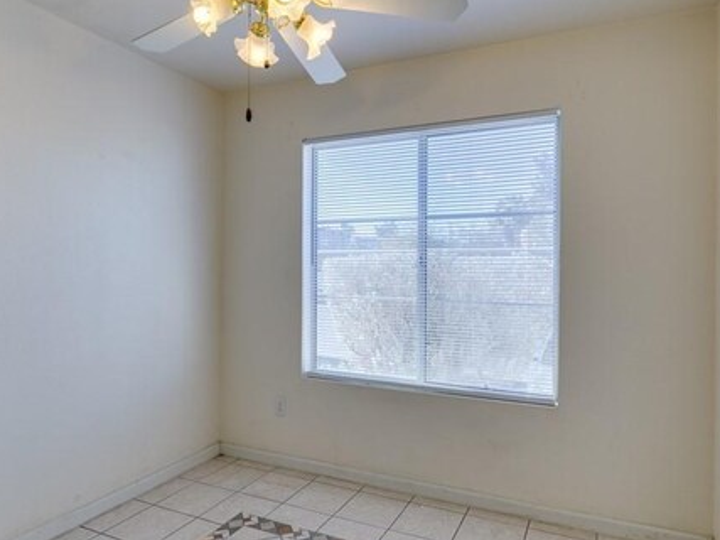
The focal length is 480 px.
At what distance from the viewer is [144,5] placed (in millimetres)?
2262

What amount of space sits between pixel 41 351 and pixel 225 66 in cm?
188

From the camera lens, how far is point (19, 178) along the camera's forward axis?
224 centimetres

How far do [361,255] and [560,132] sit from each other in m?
1.33

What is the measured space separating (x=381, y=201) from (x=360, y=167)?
0.88 feet

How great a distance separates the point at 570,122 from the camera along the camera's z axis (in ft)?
7.87

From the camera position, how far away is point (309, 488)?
290 centimetres

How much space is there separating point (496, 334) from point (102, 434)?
220 cm

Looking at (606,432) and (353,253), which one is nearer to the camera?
(606,432)

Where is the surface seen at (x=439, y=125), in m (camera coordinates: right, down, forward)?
(0.45, -0.82, 2.72)

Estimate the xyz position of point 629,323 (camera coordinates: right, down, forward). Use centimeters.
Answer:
(130, 25, 229)

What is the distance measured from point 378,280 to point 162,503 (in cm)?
175

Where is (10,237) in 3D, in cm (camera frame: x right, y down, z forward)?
(-157, -15, 220)

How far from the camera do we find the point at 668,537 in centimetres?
223

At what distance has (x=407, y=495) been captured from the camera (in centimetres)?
279

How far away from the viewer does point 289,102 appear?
3159mm

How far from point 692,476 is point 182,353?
2868mm

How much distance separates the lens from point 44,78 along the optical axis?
234 centimetres

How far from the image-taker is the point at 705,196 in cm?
215

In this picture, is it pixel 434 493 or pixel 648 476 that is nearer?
pixel 648 476
